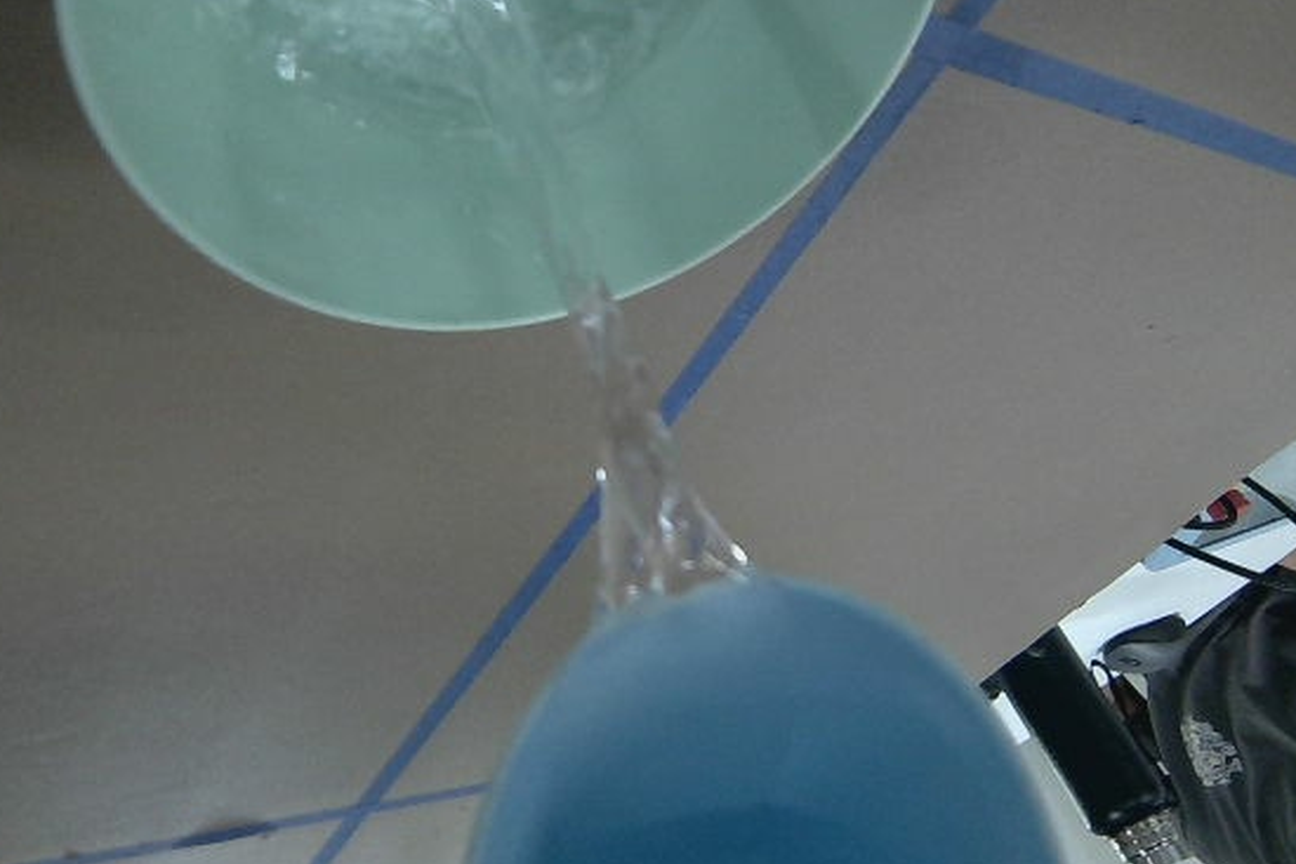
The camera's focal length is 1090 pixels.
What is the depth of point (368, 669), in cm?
35.8
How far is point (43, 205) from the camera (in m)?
0.188
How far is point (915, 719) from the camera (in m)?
0.152
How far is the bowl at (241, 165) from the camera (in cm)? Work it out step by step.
Real span ~ 11.9 cm
Edge pixels: (67, 58), (906, 58)
Span in the image = 906 - 67 = 839 px
Depth = focal length * real span / span in the image = 1090 * 11.9 / 839 = 15.5 cm
